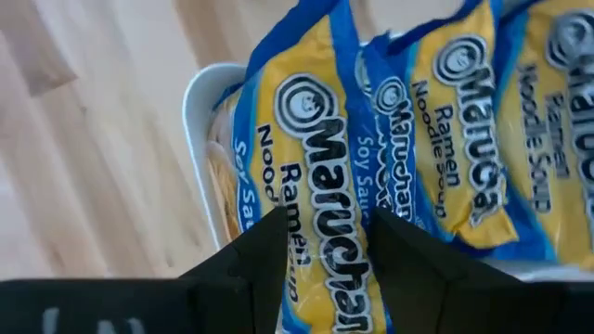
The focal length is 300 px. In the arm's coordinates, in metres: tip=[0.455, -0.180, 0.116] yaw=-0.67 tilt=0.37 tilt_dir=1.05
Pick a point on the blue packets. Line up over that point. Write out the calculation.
Blue packets: pixel (399, 159)
Going straight down, the gripper lands at: (330, 219)
Error right in the image ≈ 0.027 m
Error up in the image ≈ 0.023 m
Image right, in the arm's axes = (cos(yaw), sin(yaw)) = (cos(-0.67), sin(-0.67)) = (0.784, -0.621)
Image up, in the arm's axes = (-sin(yaw), cos(yaw)) = (0.621, 0.784)
Move = error right × image right + error up × image up = 0.027 × (0.784, -0.621) + 0.023 × (0.621, 0.784) = (0.035, 0.001) m
New position = tip + move = (0.455, -0.180) + (0.035, 0.001) = (0.490, -0.179) m
Distance to move = √(0.035² + 0.001²) = 0.035 m
Lined up before moving (within 0.02 m)? 0.035 ≥ 0.02, so no
